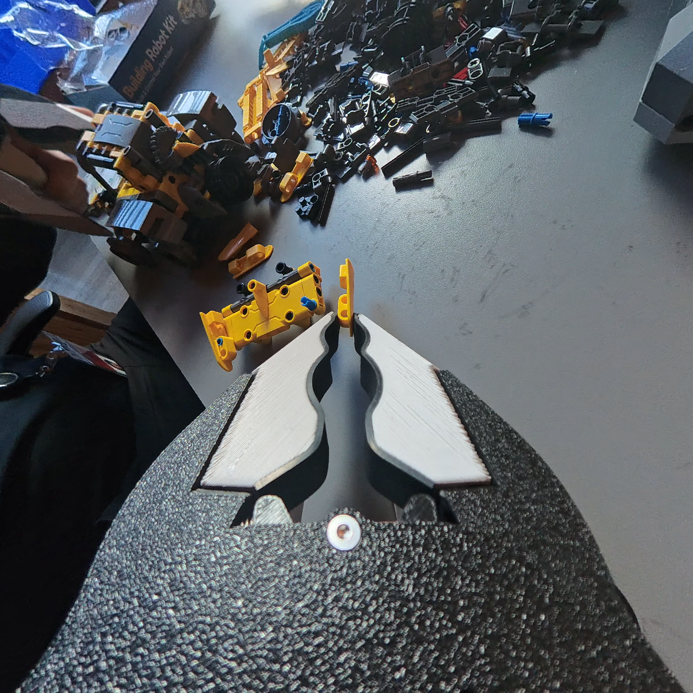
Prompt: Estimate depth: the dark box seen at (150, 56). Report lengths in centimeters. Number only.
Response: 44.9

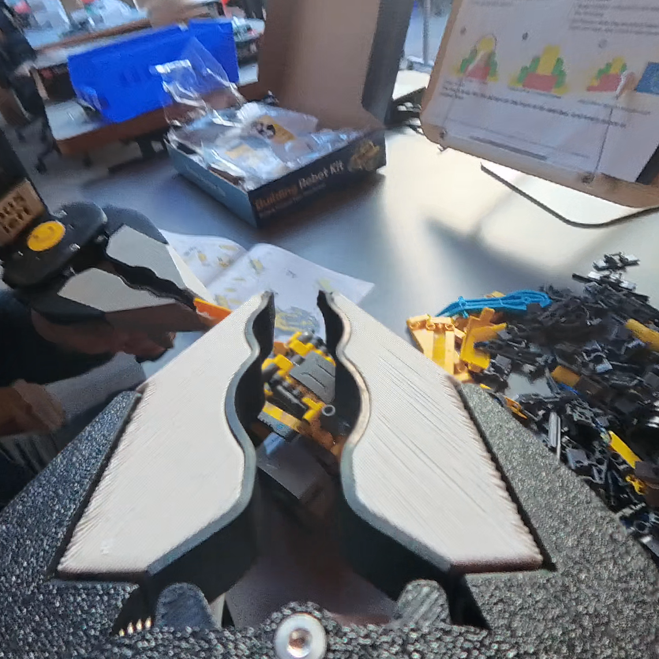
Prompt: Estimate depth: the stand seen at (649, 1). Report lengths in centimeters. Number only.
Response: 42.6

